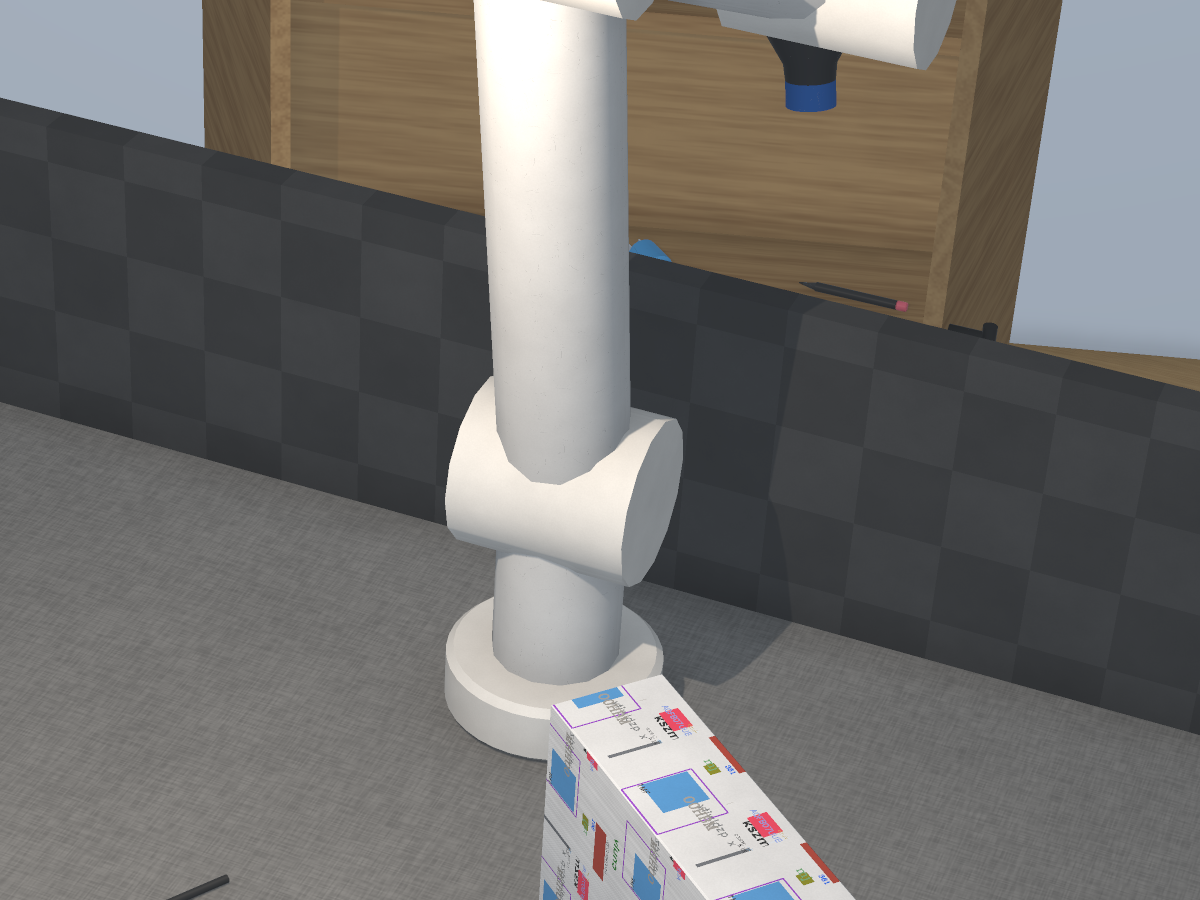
Of the pair the spot at pixel (816, 166) and the spot at pixel (696, 595), the one farther out is the spot at pixel (816, 166).
Of the pair the spot at pixel (897, 277) and the spot at pixel (874, 6), the one farther out is the spot at pixel (897, 277).
Along the camera's viewing axis, the spot at pixel (623, 504) is 1.5 meters out.
The z-distance from the camera to the spot at pixel (627, 546) is 1.5 meters.
